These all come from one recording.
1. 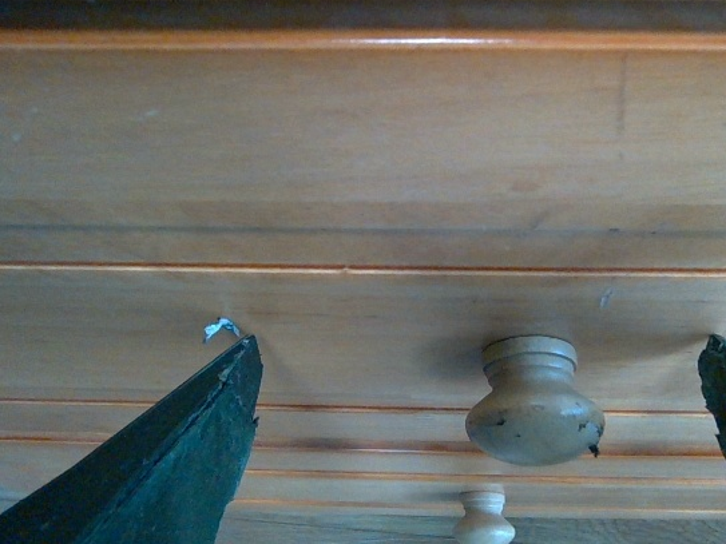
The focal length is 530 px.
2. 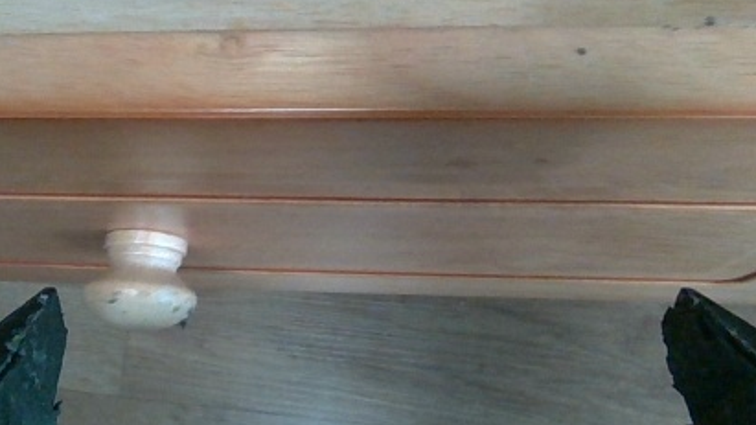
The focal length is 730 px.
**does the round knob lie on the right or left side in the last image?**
left

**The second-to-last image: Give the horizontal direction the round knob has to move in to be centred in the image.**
left

